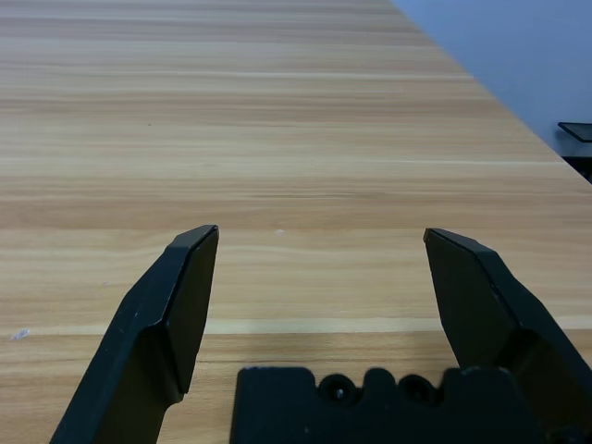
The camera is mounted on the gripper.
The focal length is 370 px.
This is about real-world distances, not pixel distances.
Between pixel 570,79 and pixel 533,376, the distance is 105.9 centimeters.
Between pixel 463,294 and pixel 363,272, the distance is 11.8 centimeters.
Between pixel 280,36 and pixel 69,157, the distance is 40.9 centimeters.
